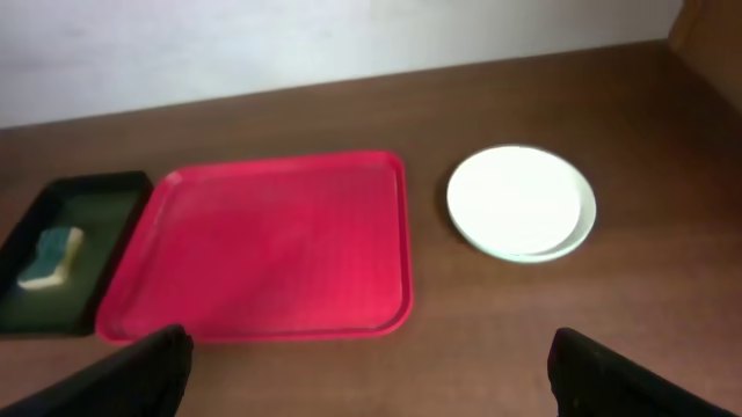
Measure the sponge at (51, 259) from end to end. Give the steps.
Real size ≈ 9.6 cm
Endpoints: (36, 289), (69, 227)
Apparent size = sqrt((69 - 36)^2 + (289 - 227)^2) = 70 px
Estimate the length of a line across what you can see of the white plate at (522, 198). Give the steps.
Real size ≈ 18.8 cm
Endpoints: (448, 204), (595, 204)
Apparent size = 595 - 448 = 147 px
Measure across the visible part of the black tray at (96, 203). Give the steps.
Real size ≈ 26.0 cm
Endpoints: (28, 334), (95, 175)
Apparent size = sqrt((95 - 28)^2 + (334 - 175)^2) = 173 px
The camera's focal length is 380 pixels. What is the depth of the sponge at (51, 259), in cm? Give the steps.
Distance = focal length * real size / apparent size = 380 * 9.6 / 70 = 52.1 cm
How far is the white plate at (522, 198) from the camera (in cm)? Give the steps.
Distance = focal length * real size / apparent size = 380 * 18.8 / 147 = 48.6 cm
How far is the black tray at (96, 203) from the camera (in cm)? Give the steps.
Distance = focal length * real size / apparent size = 380 * 26.0 / 173 = 57.1 cm
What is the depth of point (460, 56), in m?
0.74
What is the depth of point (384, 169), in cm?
60.3
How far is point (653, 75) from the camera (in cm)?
67.0
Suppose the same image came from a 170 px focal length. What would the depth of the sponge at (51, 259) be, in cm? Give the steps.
Distance = focal length * real size / apparent size = 170 * 9.6 / 70 = 23.3 cm
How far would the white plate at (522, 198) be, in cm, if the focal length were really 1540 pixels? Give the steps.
Distance = focal length * real size / apparent size = 1540 * 18.8 / 147 = 197.0 cm
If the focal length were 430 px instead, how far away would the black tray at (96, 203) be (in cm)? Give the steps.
Distance = focal length * real size / apparent size = 430 * 26.0 / 173 = 64.6 cm
